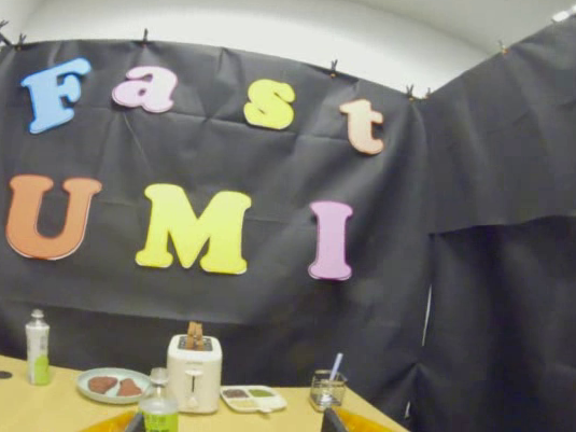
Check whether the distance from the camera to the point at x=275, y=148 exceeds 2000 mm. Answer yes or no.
No
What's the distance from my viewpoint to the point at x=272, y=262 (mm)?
About 1109 mm
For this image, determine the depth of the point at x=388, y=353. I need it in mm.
About 1162 mm
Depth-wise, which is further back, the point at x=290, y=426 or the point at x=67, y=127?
The point at x=67, y=127
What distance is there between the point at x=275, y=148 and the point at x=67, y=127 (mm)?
About 731 mm
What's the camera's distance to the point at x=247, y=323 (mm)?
About 1031 mm
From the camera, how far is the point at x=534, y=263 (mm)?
About 840 mm
